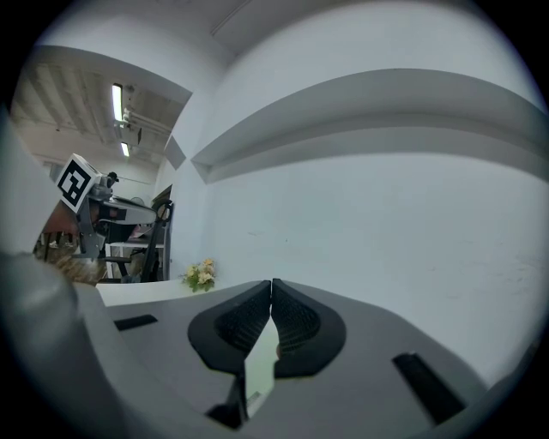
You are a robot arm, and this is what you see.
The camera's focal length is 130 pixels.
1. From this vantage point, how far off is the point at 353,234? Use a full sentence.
The distance between the lens and the point at 353,234 is 319 mm.
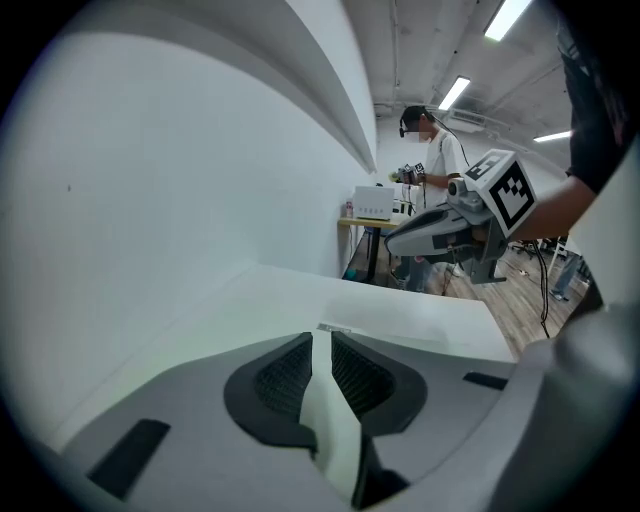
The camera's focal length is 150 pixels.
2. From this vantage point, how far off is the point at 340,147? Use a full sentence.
The distance between the lens and the point at 340,147 is 1109 mm.
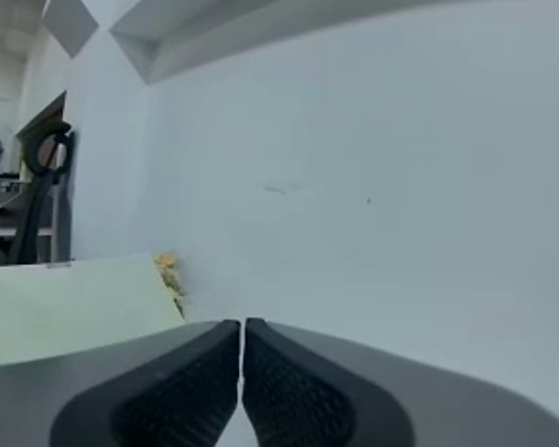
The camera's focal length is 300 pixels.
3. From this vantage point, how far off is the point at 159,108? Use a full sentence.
The distance between the lens and the point at 159,108 is 780 mm.
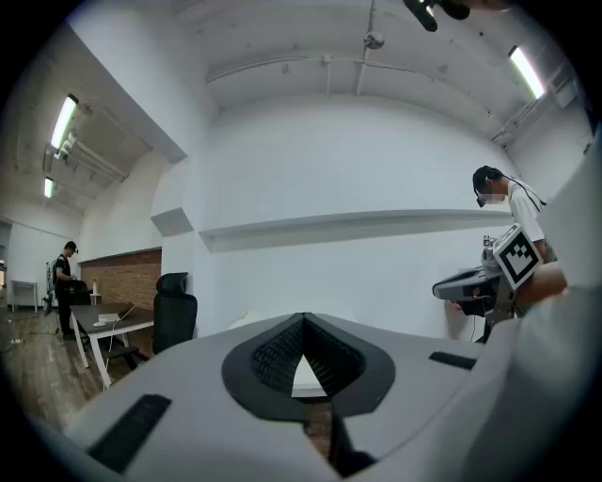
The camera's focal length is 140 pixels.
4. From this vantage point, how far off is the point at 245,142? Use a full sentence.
The distance between the lens and the point at 245,142 is 1107 mm.
